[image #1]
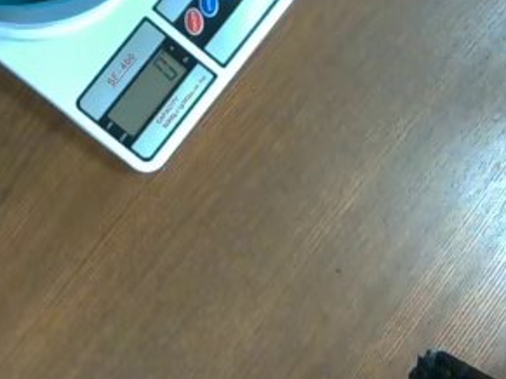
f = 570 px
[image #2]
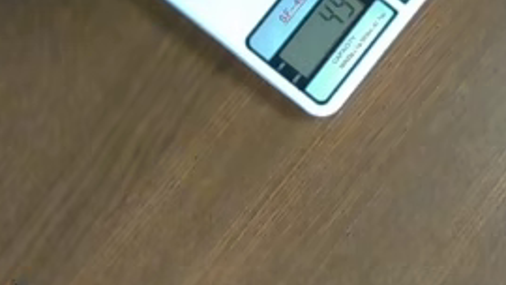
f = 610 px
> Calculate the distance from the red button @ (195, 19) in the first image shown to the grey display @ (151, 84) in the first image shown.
4.7 centimeters
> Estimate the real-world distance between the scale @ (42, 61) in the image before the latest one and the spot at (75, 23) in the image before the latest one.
2.9 centimeters
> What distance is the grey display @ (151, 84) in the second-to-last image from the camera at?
32.6 centimeters
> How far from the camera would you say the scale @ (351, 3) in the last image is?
32.7 centimeters
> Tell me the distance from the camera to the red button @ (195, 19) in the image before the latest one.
33.3 centimeters
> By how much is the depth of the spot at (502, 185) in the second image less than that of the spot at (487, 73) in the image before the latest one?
5.8 centimeters
